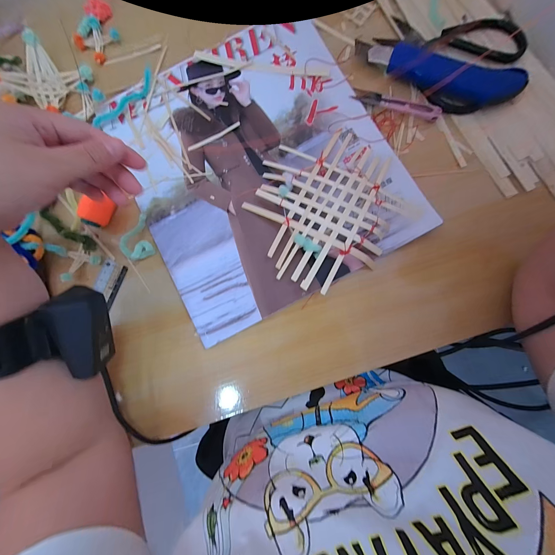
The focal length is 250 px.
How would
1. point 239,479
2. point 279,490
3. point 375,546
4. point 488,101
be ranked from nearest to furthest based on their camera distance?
1. point 375,546
2. point 279,490
3. point 239,479
4. point 488,101

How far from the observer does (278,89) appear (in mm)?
295

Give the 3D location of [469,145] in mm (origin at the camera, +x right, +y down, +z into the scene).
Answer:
(218, -150, 279)

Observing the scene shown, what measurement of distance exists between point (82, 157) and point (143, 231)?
11.7cm

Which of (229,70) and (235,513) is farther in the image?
(229,70)

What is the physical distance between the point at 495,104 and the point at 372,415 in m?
0.353

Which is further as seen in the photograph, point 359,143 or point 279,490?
point 359,143

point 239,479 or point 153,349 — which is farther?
point 153,349

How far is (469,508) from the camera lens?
0.144 metres

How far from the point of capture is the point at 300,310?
0.272 m

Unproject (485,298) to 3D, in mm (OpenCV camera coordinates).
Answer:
(214, 21, 254)

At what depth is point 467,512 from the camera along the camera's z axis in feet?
0.467

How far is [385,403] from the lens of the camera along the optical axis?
0.705 ft

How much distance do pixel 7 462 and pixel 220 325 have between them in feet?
0.600

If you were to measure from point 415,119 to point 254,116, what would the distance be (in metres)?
0.188

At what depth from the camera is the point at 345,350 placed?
0.282 meters

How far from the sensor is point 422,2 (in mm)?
291

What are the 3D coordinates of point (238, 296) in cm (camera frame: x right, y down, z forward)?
(-4.3, 2.0, 27.2)

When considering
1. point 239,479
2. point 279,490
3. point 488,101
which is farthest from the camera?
point 488,101

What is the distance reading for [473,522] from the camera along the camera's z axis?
5.45 inches

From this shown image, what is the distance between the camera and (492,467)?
0.155 metres

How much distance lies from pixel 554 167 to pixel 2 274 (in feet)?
1.645

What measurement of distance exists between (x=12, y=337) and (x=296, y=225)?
0.791ft
